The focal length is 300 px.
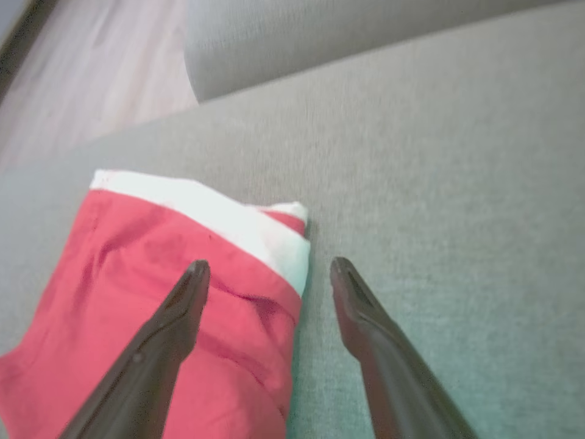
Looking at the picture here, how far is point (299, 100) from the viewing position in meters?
0.237

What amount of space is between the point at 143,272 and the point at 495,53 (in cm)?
24.5

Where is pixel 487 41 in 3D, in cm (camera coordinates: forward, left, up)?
(20.7, -12.4, 11.3)

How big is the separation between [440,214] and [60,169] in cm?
39.2

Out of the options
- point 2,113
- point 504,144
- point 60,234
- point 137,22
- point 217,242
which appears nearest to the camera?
point 217,242

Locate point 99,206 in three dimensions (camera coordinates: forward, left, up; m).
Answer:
(0.173, 0.118, 0.008)

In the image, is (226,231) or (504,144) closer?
(226,231)

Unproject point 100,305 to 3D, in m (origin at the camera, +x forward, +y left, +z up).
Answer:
(0.153, 0.106, -0.048)

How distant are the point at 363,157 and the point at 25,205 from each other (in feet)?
1.254

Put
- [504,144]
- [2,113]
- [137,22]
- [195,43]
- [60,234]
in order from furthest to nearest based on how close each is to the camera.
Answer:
[2,113], [137,22], [195,43], [60,234], [504,144]

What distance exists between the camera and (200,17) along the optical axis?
1.398 ft

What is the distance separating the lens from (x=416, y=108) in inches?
7.66

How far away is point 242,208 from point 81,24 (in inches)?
85.70

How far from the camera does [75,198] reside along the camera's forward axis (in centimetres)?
28.5

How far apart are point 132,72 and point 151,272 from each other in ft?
4.273

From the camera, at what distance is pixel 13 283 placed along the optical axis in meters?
0.258

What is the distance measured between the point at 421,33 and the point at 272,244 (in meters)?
0.349

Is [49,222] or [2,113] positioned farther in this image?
[2,113]

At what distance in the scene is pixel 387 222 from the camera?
16.3 centimetres

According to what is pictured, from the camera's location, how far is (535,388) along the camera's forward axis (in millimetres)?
115

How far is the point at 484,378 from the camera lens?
0.121 m

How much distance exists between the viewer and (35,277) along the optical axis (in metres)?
0.249

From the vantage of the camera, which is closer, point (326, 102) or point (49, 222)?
point (326, 102)
